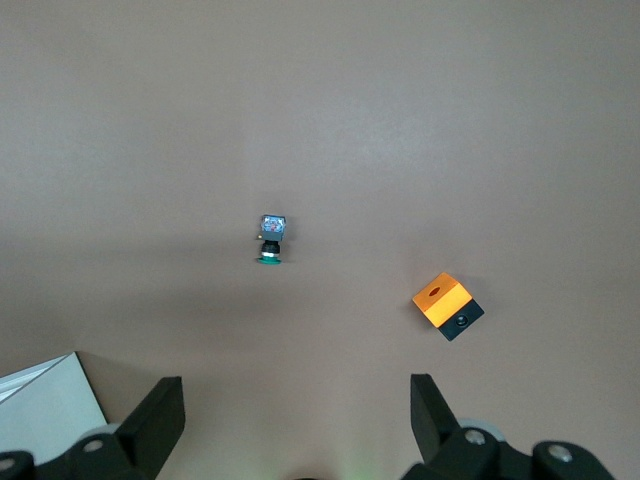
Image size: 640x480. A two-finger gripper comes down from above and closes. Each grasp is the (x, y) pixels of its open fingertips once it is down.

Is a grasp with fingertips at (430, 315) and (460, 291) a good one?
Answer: No

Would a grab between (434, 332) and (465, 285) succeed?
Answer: Yes

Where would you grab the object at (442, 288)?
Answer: [[426, 325], [470, 288]]

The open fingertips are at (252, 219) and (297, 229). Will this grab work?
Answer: Yes

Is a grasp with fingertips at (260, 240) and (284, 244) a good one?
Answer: Yes

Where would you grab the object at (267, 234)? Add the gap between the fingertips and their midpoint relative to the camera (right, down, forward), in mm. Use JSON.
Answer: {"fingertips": [[257, 236], [289, 240]], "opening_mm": 52, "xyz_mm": [-80, -5, 627]}

